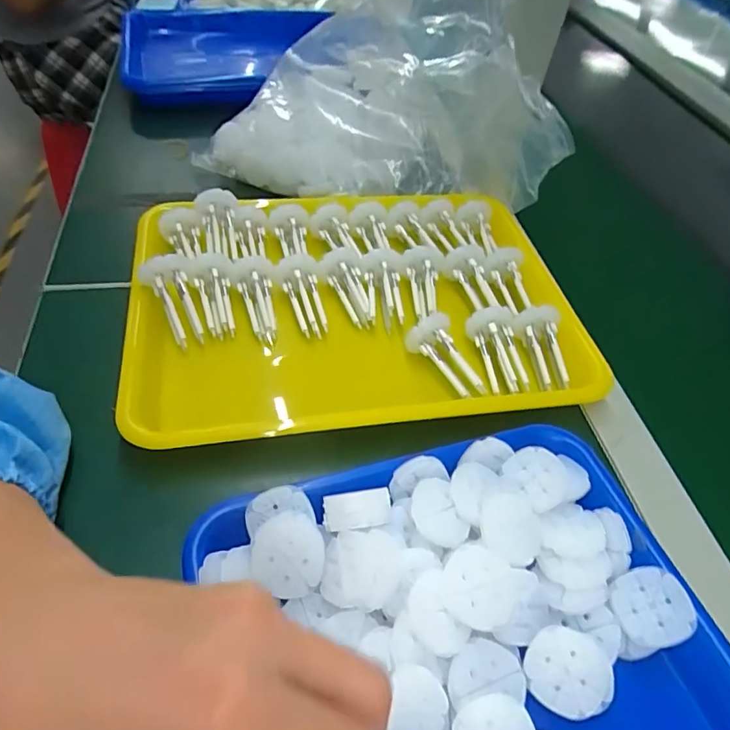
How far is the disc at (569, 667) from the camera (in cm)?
24.0
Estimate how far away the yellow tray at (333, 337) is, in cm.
40.0
